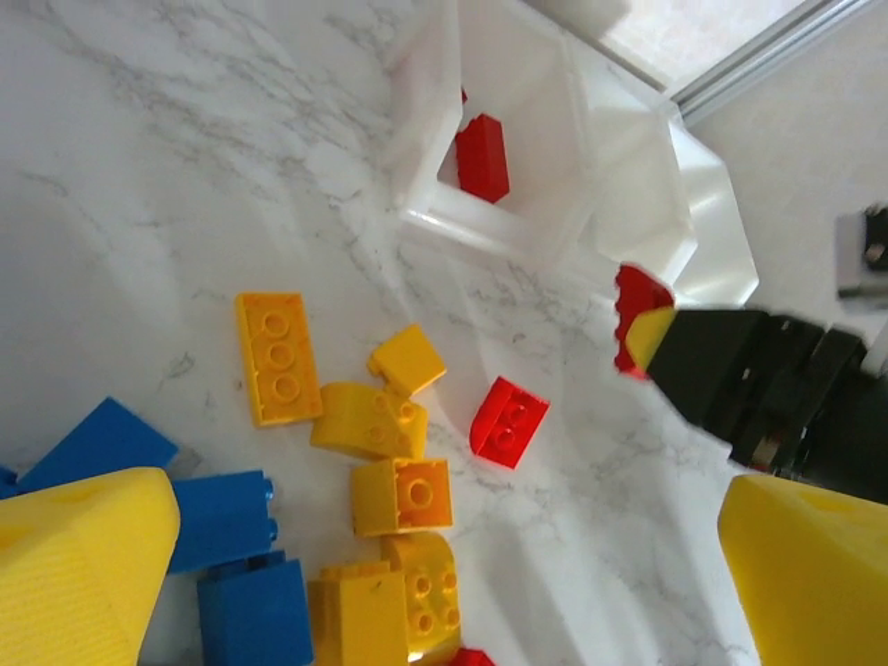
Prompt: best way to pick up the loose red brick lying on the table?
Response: Grip opposite sides, gently

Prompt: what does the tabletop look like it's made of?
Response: It looks like marble, or a surface printed to look like it.

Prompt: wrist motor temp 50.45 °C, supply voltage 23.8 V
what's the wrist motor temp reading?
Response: 50.45 °C

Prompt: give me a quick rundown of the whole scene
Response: Toy building bricks in blue, yellow and red are spread over a pale veined surface, with white angular containers near the top, one of which has red bricks in it. A dark gripper with a yellow tip is holding a red piece on the right. Two large yellow fingertips show at the lower left and right edges.

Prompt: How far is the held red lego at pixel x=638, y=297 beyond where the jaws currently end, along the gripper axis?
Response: Roughly 0.198 metres.

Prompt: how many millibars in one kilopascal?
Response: One kilopascal is 10 millibars.

